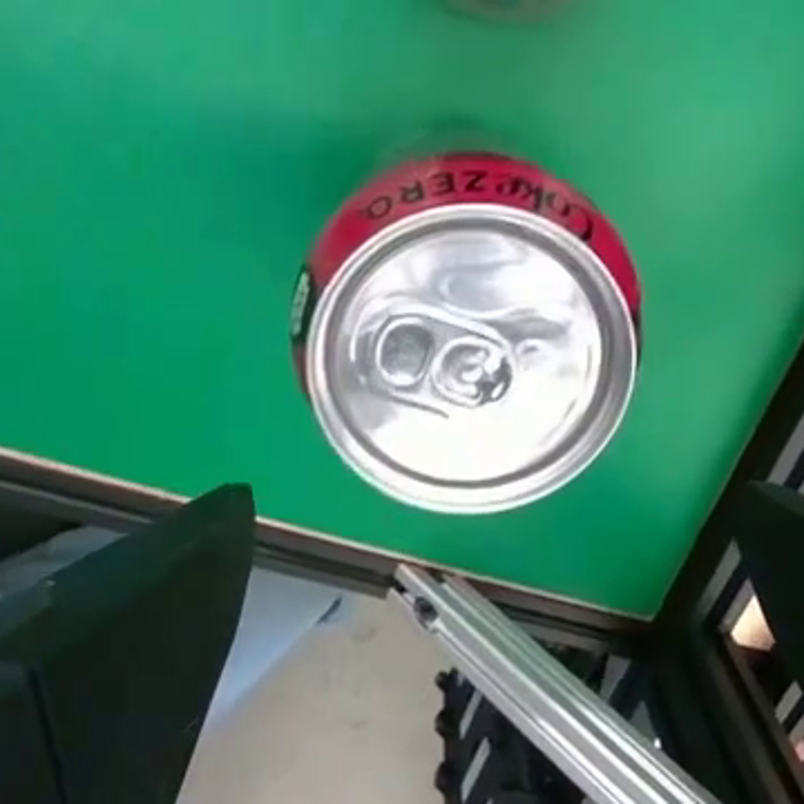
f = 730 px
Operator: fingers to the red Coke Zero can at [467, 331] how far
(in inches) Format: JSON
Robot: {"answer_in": 1.3}
